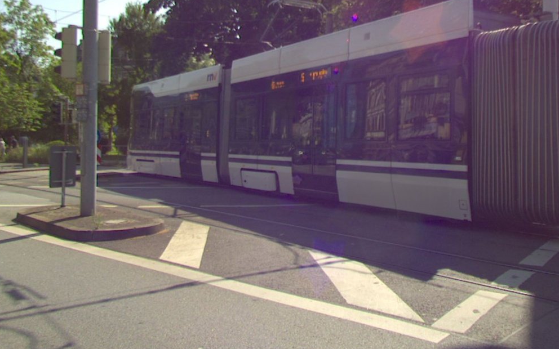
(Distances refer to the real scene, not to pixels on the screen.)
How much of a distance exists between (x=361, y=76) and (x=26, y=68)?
67979mm

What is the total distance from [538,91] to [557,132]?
60 cm

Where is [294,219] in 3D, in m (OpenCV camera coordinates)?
(0.31, 0.84, 10.93)

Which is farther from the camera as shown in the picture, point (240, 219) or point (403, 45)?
point (240, 219)

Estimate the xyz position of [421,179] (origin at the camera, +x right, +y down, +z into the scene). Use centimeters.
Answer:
(237, 7, 927)

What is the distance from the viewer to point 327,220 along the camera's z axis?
1083cm

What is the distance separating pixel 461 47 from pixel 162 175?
13.9 metres

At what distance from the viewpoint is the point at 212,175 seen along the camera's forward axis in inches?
658

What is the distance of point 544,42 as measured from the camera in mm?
7314

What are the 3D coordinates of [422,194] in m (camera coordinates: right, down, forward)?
(2.38, 0.32, 9.31)

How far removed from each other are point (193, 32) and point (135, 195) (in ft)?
104

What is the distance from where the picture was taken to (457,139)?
872 cm

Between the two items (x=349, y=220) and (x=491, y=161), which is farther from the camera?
(x=349, y=220)

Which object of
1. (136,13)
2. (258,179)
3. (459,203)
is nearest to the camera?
(459,203)

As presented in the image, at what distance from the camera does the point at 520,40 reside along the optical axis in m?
7.67

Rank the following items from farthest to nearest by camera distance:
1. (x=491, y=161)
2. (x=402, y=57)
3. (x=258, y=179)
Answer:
(x=258, y=179) > (x=402, y=57) > (x=491, y=161)

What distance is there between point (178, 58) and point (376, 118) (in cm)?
3423

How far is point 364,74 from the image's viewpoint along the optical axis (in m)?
10.4

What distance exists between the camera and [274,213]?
11989mm

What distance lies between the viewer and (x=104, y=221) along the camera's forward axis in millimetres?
9806

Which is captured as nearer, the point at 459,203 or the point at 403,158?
the point at 459,203

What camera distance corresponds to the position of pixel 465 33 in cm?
839

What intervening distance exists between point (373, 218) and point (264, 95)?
190 inches
